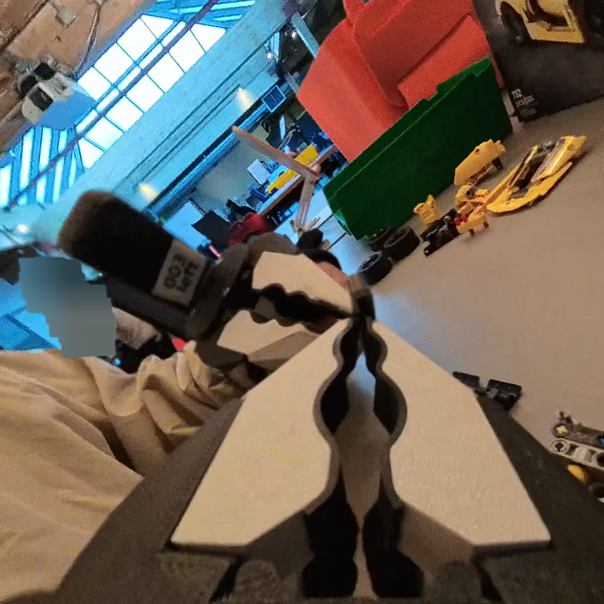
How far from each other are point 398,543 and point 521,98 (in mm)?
649

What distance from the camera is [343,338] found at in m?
0.12

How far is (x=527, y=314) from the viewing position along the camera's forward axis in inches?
9.79

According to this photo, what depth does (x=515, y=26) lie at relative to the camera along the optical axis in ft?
1.63

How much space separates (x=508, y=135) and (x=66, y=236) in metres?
0.59

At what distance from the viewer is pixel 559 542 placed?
0.170 feet

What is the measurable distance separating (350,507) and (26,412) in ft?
0.94

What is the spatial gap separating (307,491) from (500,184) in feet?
1.53

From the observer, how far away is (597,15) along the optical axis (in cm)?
40.1

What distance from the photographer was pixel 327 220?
1.14m

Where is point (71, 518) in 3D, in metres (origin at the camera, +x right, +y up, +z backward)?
(-0.170, -0.168, -0.305)

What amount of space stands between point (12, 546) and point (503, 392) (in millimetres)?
335

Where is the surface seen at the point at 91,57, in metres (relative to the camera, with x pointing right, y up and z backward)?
(-2.050, 2.426, -4.930)

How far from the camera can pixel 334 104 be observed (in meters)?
0.94

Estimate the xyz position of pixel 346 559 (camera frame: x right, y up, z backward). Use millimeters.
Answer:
(26, -144, -194)

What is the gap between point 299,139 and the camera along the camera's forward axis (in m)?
4.05

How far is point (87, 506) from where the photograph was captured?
320 millimetres
